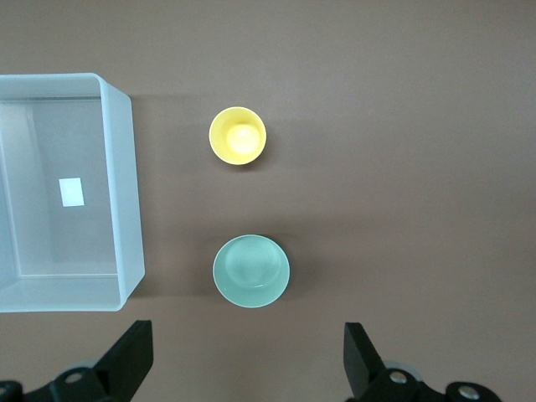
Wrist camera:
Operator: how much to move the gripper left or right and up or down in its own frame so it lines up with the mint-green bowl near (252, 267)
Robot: You'd move 21 millimeters left and 79 millimeters down.
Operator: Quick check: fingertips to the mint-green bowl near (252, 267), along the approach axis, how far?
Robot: 383 millimeters ahead.
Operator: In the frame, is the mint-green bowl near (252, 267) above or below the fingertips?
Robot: In the frame, the mint-green bowl near (252, 267) is above the fingertips.
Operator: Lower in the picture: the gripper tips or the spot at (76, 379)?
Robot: The spot at (76, 379) is lower in the picture.
